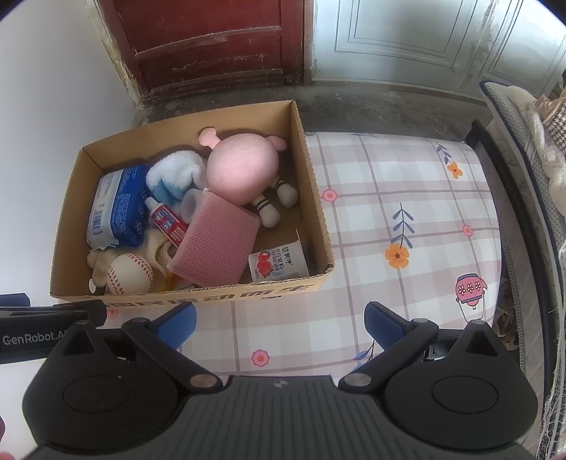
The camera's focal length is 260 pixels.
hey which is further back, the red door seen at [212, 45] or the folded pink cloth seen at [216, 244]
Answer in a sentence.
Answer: The red door is more distant.
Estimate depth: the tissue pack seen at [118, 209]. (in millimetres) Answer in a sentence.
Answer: The depth is 284 mm.
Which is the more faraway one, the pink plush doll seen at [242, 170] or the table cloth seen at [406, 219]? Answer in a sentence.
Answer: The table cloth is farther.
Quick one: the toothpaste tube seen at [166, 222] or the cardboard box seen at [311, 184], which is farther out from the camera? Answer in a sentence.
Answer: It would be the toothpaste tube.
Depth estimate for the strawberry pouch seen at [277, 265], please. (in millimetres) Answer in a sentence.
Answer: It's roughly 278 mm from the lens.
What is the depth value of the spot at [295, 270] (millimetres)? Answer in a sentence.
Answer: It's about 275 mm away.
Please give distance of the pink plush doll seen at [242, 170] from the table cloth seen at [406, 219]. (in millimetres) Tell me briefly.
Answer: roughly 235 mm
